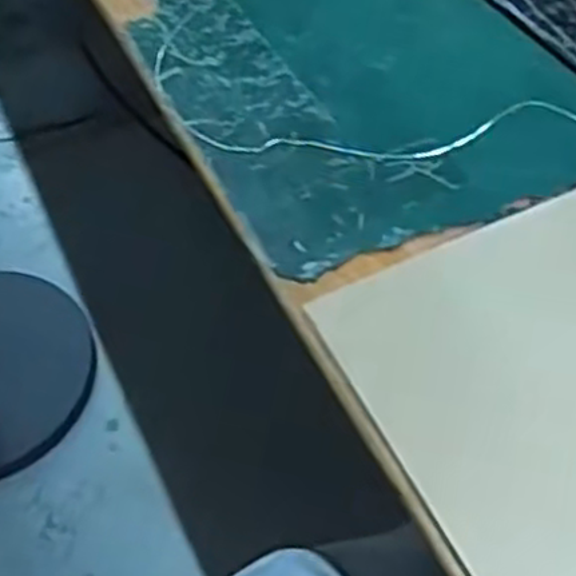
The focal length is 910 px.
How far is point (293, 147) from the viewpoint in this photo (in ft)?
1.89

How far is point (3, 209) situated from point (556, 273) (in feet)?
3.78

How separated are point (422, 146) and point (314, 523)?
24.36 inches

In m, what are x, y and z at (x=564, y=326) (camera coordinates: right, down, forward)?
(0.152, 0.021, 0.503)

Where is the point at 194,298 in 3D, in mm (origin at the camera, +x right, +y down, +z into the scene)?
(-126, 13, 1242)

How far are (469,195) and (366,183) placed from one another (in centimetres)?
6.3

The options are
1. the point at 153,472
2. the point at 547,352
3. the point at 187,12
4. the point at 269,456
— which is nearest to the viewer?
the point at 547,352

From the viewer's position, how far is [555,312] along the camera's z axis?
0.51 m

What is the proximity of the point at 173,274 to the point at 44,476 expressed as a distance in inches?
12.27

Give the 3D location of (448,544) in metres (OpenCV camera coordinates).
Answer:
(0.073, 0.116, 0.430)

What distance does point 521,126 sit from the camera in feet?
1.89

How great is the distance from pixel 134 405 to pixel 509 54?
820mm

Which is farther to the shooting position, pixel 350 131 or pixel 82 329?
pixel 82 329

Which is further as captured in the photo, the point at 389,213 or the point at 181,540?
the point at 181,540

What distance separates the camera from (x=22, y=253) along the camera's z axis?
54.39 inches

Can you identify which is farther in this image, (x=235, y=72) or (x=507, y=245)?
(x=235, y=72)

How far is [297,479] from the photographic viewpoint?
3.585ft

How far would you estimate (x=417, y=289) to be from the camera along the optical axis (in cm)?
51.9

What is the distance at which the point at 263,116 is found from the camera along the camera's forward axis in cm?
59.3

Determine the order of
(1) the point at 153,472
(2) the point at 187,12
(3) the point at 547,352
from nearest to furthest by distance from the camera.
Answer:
(3) the point at 547,352
(2) the point at 187,12
(1) the point at 153,472

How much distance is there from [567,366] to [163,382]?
831 mm

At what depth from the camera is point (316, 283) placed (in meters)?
0.52

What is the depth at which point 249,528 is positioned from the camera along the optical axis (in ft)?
3.63
